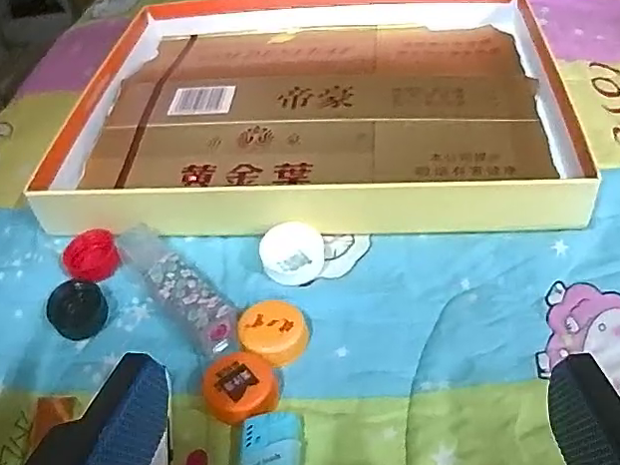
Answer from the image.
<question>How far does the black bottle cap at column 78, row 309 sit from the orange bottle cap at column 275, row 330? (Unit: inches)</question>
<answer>3.9 in</answer>
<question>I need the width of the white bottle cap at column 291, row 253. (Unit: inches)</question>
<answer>1.2 in</answer>
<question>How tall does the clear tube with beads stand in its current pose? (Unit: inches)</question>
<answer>0.7 in</answer>
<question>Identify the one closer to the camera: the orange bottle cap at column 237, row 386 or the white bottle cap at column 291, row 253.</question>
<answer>The orange bottle cap</answer>
